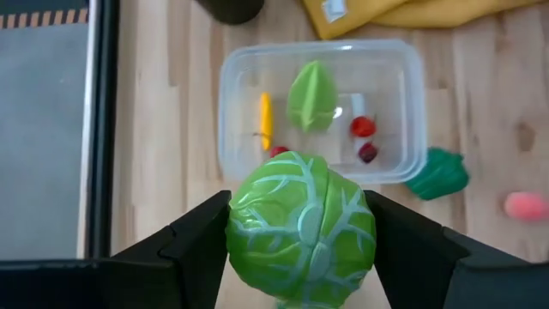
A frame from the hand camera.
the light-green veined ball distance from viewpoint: 82 millimetres
